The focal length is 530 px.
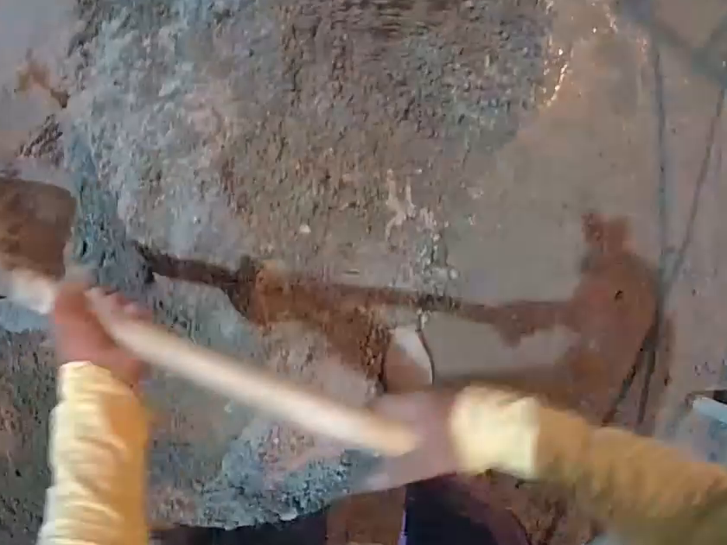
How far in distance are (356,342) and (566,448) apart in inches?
24.46

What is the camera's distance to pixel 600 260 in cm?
115.1

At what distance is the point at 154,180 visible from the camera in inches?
26.91

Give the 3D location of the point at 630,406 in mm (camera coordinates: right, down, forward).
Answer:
(685, 352, 1210)

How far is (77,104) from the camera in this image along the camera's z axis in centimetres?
75.4

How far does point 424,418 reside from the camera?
1.427 feet

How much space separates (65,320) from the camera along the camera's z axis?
1.464 feet

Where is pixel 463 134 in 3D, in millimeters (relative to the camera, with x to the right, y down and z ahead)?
(201, -273, 1022)

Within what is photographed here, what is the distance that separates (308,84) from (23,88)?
473mm

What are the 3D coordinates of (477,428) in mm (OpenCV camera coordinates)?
(92, 126, 408)

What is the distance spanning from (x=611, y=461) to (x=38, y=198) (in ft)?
2.246

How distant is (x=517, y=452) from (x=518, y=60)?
0.908m

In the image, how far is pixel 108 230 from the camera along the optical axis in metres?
0.876

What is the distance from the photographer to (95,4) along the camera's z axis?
2.567ft

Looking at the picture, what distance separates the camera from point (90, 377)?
0.406 m

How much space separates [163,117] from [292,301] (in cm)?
34.5

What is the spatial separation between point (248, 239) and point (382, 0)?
1.423 ft

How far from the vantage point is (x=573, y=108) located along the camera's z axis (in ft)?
3.658
